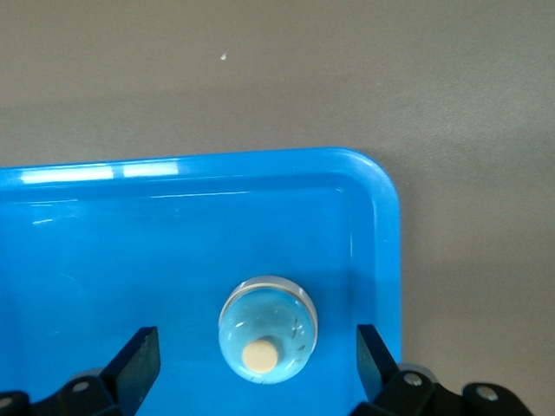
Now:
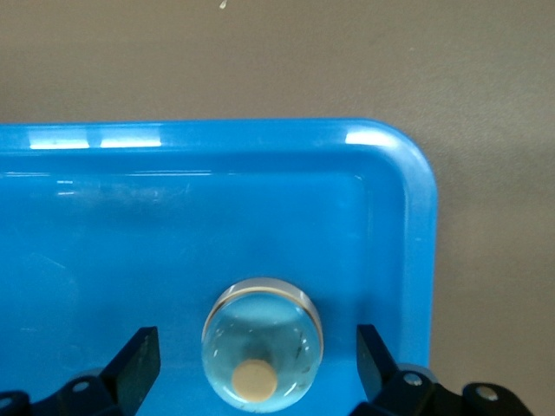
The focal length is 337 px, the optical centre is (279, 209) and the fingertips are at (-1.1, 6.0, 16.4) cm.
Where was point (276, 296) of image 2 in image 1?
[276, 290]
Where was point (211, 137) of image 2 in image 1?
[215, 166]
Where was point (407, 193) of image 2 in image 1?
[374, 204]
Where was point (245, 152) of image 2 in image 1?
[244, 178]
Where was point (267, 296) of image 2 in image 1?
[269, 291]
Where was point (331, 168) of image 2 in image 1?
[318, 184]
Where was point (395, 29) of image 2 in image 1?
[364, 68]
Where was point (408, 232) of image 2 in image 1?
[377, 235]
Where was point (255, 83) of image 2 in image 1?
[252, 118]
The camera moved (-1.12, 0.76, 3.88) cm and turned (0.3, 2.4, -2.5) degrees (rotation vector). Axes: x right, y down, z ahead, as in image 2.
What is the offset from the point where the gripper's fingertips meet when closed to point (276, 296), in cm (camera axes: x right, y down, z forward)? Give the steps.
Match in image 1: (276, 290)
Lens distortion: small
With the camera's turn undone = (276, 290) rotated by (-0.3, -2.4, 2.5) degrees = (258, 291)
Disparity in x = 258 - 276 = -18 px
Pixels from centre = 258 - 279 = -21 px
Depth = (focal length * move right - pixels from centre * move ahead) / disparity = (337 * (-1.12) - (-21) * 3.88) / (-18) = (-377.44 - (-81.48)) / (-18) = -295.96 / (-18) = 16.4 cm
Right of the camera = (x - centre x) * depth / focal length = (276 - 279) * 16.4 / 337 = -0.1 cm
Down from the camera = (y - centre y) * depth / focal length = (296 - 209) * 16.4 / 337 = 4.2 cm
From the fingertips = (right, down, depth) - fingertips = (-0.1, 4.2, 16.4) - (-1.1, 6.0, 16.4) = (1.0, -1.8, 0.0) cm
Between the fingers? maybe
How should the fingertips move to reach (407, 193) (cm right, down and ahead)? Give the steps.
Match in image 1: (374, 204)
Lens distortion: small
With the camera's turn undone = (374, 204) rotated by (-0.3, -2.4, 2.5) degrees = (359, 210)
Disparity in x = 359 - 407 = -48 px
Pixels from centre = 359 - 279 = 80 px
Depth = (focal length * move right - pixels from centre * move ahead) / disparity = (337 * (-1.12) - 80 * 3.88) / (-48) = (-377.44 - 310.4) / (-48) = -687.84 / (-48) = 14.3 cm
Right of the camera = (x - centre x) * depth / focal length = (407 - 279) * 14.3 / 337 = 5.4 cm
Down from the camera = (y - centre y) * depth / focal length = (193 - 209) * 14.3 / 337 = -0.7 cm
From the fingertips = (right, down, depth) - fingertips = (5.4, -0.7, 14.3) - (-1.1, 6.0, 16.4) = (6.5, -6.7, -2.1) cm
Between the fingers? no
